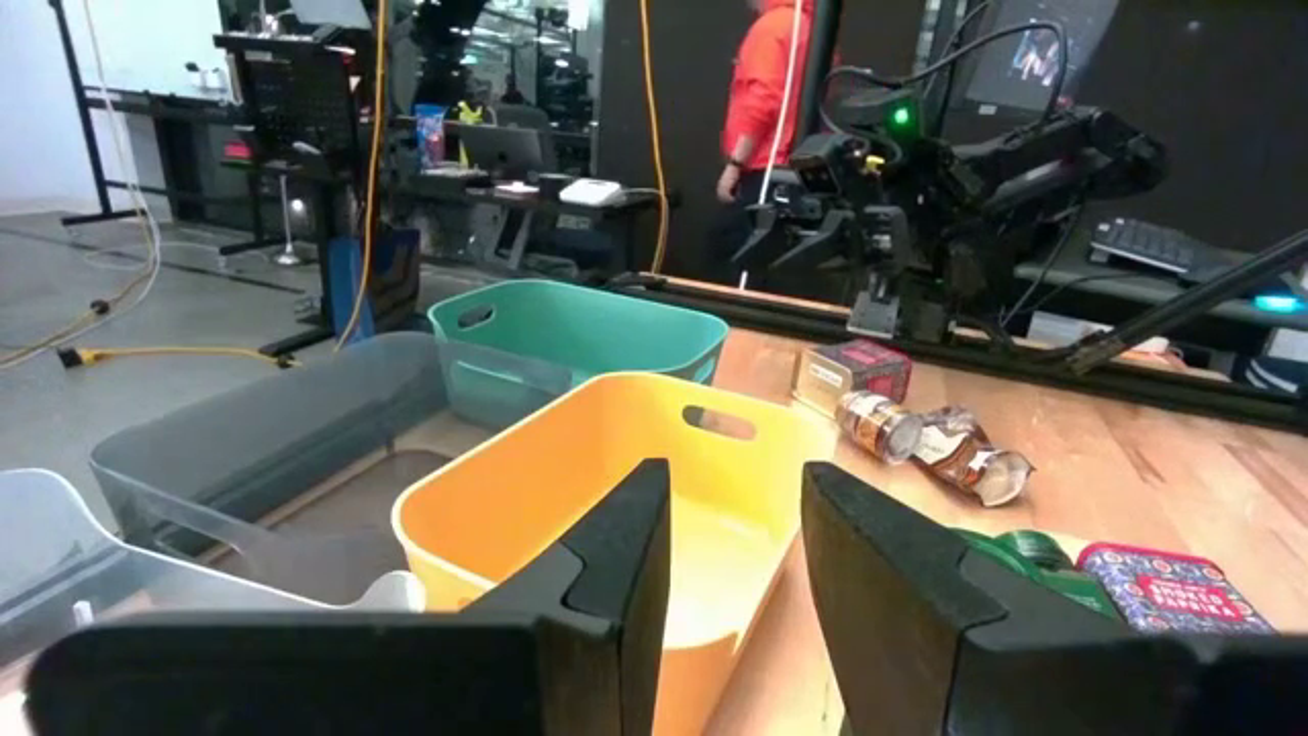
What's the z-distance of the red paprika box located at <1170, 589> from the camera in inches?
12.4
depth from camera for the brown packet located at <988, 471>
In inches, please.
17.8
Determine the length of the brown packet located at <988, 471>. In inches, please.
3.3
